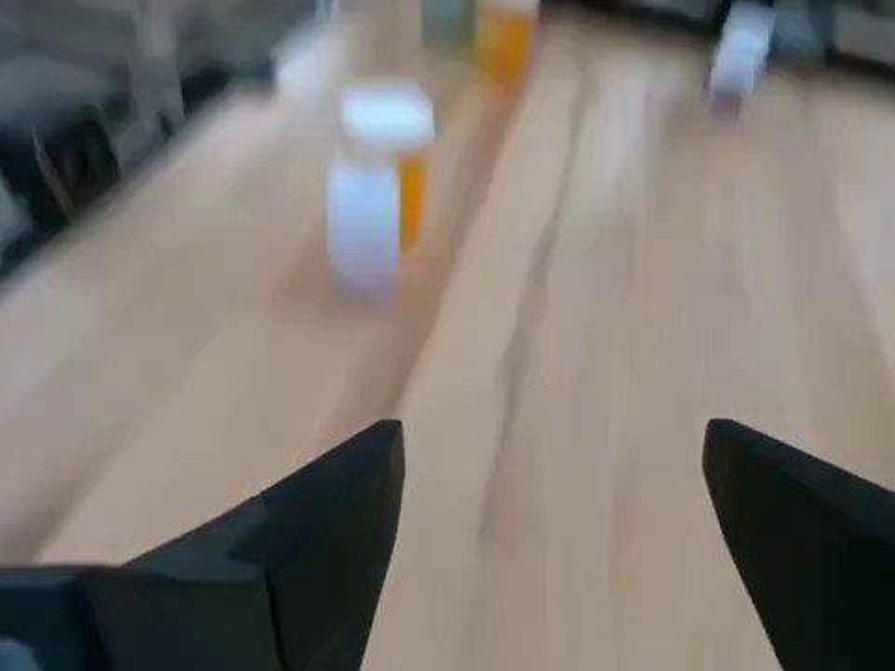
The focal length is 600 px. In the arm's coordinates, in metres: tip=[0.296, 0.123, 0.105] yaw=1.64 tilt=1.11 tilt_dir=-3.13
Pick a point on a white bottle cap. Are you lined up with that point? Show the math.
White bottle cap: at (386, 105)
Spot straight below the gripper: (483, 639)
Offset right in the picture ≈ -0.057 m
Offset up in the picture ≈ 0.214 m
Picture right, in the arm's axes = (cos(yaw), sin(yaw)) = (cos(1.64), sin(1.64)) = (-0.069, 0.998)
Picture up, in the arm's axes = (-sin(yaw), cos(yaw)) = (-0.998, -0.069)
Move = offset right * picture right + offset up * picture up = -0.057 * (-0.069, 0.998) + 0.214 * (-0.998, -0.069) = (-0.210, -0.072) m
Target = tip + move = (0.296, 0.123) + (-0.210, -0.072) = (0.086, 0.051) m
Length of the move = sqrt((-0.210)^2 + (-0.072)^2) = 0.222 m
Lined up (within 0.02 m)? 0.222 >= 0.02, so no
